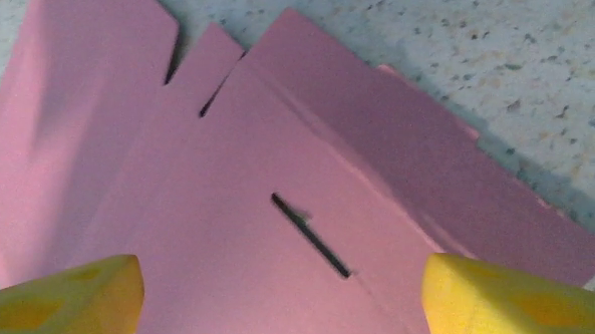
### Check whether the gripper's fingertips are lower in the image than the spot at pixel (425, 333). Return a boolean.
False.

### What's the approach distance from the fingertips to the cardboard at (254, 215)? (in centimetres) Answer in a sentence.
The gripper's remaining advance to be level with the cardboard at (254, 215) is 6.2 cm.

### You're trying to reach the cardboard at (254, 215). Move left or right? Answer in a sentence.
In the photo, the cardboard at (254, 215) is found to the left of the gripper.

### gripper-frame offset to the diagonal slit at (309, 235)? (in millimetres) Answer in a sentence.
In the end effector's own frame, reaching the diagonal slit at (309, 235) takes a move of 11 mm to the right, 30 mm down and 47 mm forward.

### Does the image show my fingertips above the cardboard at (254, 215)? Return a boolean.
False.

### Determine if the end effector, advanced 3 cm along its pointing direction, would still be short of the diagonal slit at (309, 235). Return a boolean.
True

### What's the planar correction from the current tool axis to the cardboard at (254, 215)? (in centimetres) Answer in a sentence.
The alignment correction needed for the cardboard at (254, 215) in the end effector's frame is 1.0 cm to the left and 3.2 cm down.

